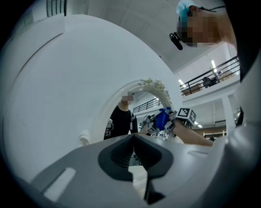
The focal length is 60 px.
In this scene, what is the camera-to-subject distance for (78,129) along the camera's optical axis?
18.2 cm

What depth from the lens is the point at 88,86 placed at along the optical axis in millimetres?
233

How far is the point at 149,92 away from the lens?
0.42m

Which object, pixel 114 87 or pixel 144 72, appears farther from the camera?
pixel 144 72

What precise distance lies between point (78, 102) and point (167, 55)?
4780mm

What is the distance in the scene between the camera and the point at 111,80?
28.0cm

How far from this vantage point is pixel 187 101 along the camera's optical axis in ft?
6.71

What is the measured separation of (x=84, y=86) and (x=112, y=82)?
13.0 cm

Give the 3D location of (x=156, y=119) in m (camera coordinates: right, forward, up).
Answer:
(0.173, 0.416, -0.112)

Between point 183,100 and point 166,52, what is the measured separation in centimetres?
305.0

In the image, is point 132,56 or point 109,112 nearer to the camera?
point 109,112

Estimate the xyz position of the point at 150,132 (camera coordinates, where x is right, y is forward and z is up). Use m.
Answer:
(0.134, 0.430, -0.220)

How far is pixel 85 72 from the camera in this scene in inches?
9.24

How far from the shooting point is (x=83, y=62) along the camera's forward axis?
0.24 meters

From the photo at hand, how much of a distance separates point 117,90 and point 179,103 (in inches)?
26.21

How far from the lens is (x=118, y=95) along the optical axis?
10.47 inches

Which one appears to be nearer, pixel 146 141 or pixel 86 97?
pixel 146 141

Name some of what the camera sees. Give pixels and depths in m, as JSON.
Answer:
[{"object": "cloth", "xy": [162, 120], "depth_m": 0.373}]
